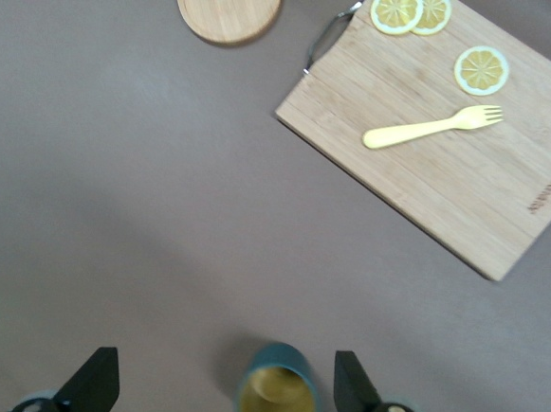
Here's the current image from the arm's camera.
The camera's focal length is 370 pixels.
Query: To get the cup at column 276, row 402 over to the board at column 436, row 142, would it have to go right or left in the image?
1. left
2. right
Result: 2
Query: Should the cup at column 276, row 402 go down or up in the frame in order to reach the board at column 436, row 142?
1. down
2. up
Result: 2
Query: Would a 60 centimeters advance of the gripper push its fingertips past the spot where they're even with the cup at column 276, row 402?
1. Yes
2. No
Result: 1
